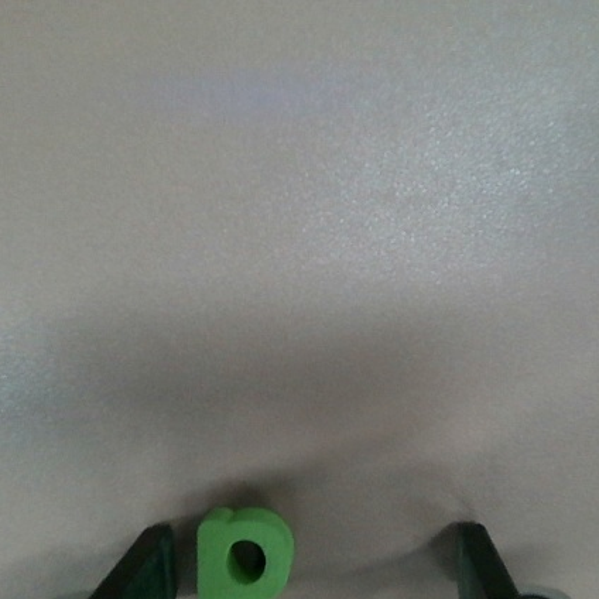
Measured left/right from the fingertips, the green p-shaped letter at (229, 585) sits 21 mm to the left.
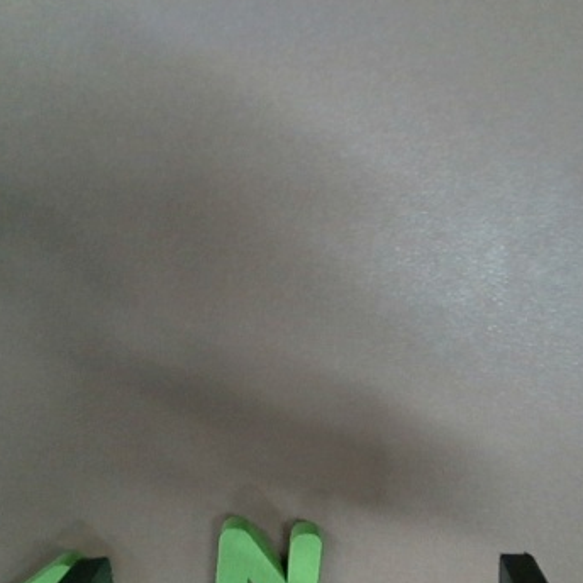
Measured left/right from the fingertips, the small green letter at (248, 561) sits 18 mm to the left.
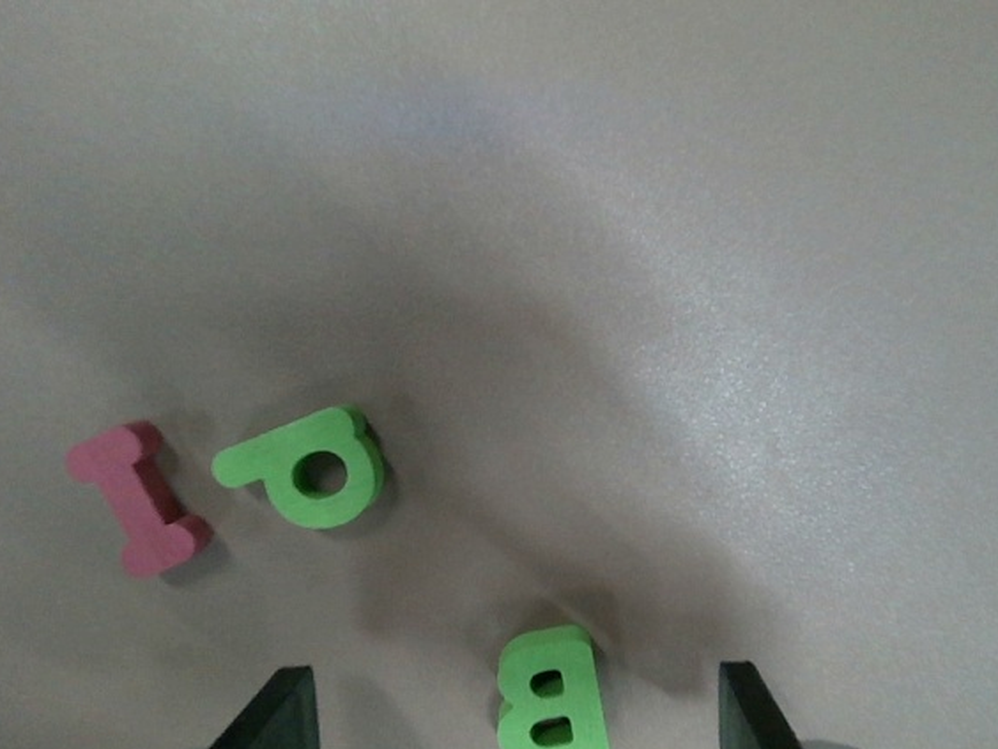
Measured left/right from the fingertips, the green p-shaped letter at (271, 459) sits 51 mm to the left.
